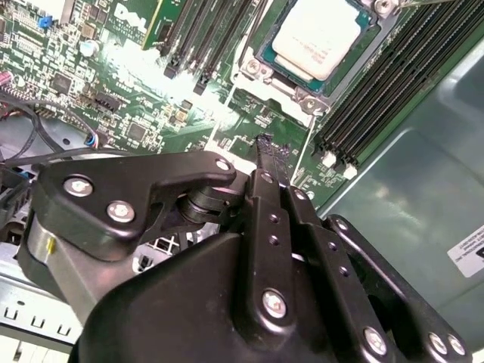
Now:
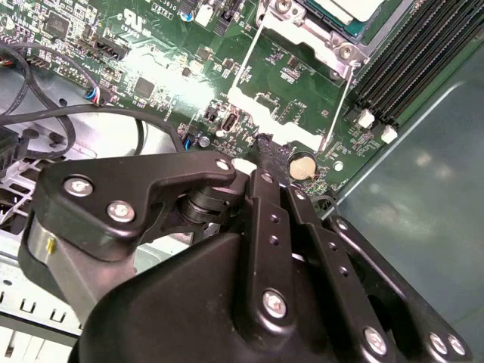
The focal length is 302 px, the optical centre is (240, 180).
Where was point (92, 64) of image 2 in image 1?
[91, 113]
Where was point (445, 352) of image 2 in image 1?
on the gripper
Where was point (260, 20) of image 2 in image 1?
[235, 77]
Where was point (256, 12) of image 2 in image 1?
[231, 72]
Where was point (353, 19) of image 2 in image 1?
[313, 78]
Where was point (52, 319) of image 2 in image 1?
[59, 333]
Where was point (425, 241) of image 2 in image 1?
hidden
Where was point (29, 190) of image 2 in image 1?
hidden
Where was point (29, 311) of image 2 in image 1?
[38, 327]
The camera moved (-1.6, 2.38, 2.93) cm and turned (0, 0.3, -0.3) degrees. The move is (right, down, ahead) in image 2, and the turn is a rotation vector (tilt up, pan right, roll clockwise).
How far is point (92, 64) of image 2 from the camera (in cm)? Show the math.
Match in image 1: (91, 113)
Lens distortion: small
Corrected for the turn = (91, 113) rotated by (0, -0.3, 0.3) degrees = (89, 112)
Parallax in y = 112 − 64 = 48 px
Pixels from centre = 112 − 180 = -68 px
Depth = (focal length × move down − pixels from centre × move ahead) / parallax = (302 × 2.38 − (-68) × 2.93) / 48 = (718.76 − (-199.24)) / 48 = 918 / 48 = 19.1 cm
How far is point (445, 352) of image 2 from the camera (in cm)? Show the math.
Match in image 1: it moves with the camera, so can't triangulate
Depth ≈ 7.6 cm
